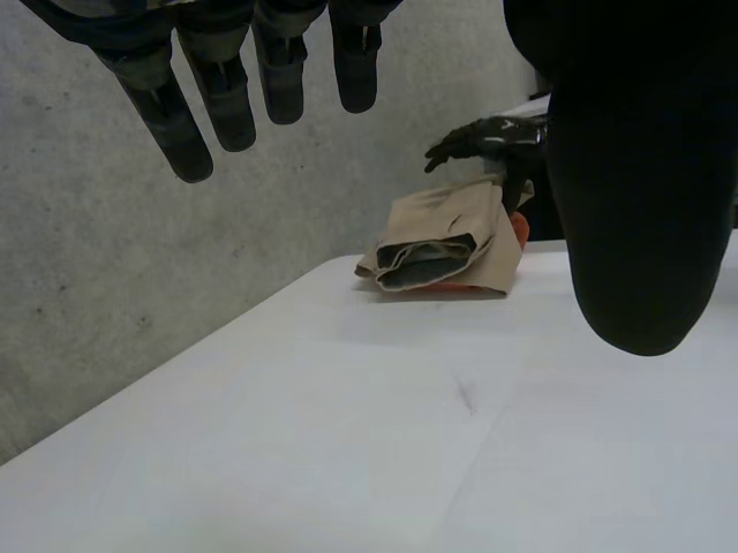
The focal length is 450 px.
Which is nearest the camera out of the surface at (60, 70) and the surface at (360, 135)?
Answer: The surface at (60, 70)
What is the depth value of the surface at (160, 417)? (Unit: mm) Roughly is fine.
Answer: 543 mm
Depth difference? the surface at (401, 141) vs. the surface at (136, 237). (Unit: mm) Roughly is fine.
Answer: 574 mm
